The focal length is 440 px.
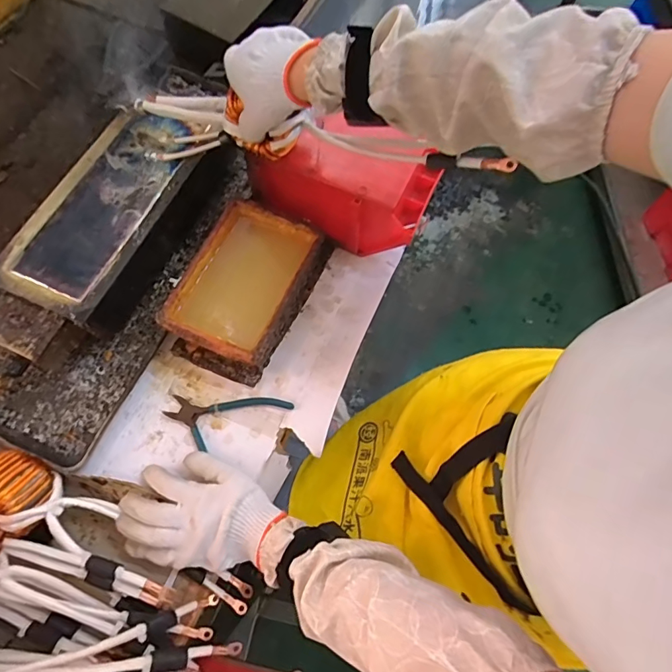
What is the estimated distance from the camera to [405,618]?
0.973 feet

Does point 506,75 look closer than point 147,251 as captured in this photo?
Yes

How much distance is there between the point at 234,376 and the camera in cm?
55.3

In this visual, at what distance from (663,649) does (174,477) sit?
439mm

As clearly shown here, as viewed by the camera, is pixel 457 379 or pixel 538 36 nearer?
pixel 538 36

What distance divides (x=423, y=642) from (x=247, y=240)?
1.569ft

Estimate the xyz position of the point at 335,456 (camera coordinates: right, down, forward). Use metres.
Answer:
(0.000, 0.165, 0.597)

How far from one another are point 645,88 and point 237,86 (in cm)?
35.3

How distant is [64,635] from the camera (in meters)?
0.445

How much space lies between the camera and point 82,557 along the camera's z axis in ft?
1.452

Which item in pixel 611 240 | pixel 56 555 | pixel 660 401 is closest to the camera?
pixel 660 401

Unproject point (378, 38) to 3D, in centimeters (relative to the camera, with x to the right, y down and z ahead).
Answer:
(3.4, -23.8, 34.8)

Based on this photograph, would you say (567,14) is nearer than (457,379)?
Yes

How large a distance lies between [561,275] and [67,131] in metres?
1.601

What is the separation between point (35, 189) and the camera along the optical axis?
64.1 cm

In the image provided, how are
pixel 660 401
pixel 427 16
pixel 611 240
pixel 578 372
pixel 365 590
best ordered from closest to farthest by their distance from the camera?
pixel 660 401, pixel 578 372, pixel 365 590, pixel 427 16, pixel 611 240

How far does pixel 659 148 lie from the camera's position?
0.235 metres

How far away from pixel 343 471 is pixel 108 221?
17.11 inches

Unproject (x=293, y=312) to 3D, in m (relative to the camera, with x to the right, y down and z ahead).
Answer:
(-0.057, -0.032, 0.589)

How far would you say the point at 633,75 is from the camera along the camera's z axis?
245 mm

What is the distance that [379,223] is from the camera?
0.556m

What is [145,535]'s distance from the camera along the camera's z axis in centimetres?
45.8

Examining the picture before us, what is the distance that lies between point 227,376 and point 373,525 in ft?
0.831
